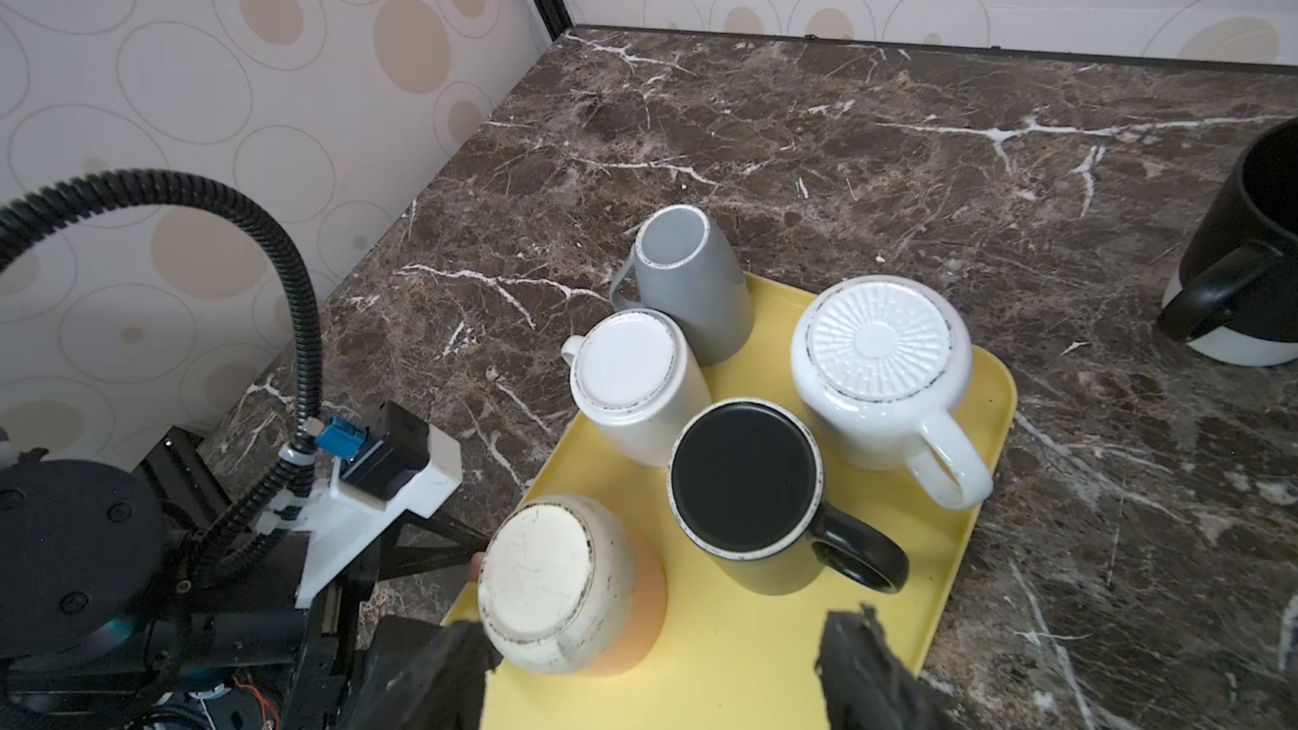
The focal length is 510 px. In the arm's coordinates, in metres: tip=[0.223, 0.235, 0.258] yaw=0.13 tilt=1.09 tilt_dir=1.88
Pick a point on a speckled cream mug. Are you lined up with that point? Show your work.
Speckled cream mug: at (556, 585)
Spot straight below the gripper: (789, 690)
Error right in the image: about -0.097 m
Error up in the image: about 0.040 m
Image right, in the arm's axes = (cos(yaw), sin(yaw)) = (cos(0.13), sin(0.13)) = (0.992, 0.130)
Image up, in the arm's axes = (-sin(yaw), cos(yaw)) = (-0.130, 0.992)
Move = error right * image right + error up * image up = -0.097 * (0.992, 0.130) + 0.040 * (-0.130, 0.992) = (-0.101, 0.027) m
Goal = tip + move = (0.223, 0.235) + (-0.101, 0.027) = (0.122, 0.262) m
Length of the move = sqrt((-0.101)^2 + 0.027^2) = 0.105 m
Lined up (within 0.02 m)? 0.105 >= 0.02, so no
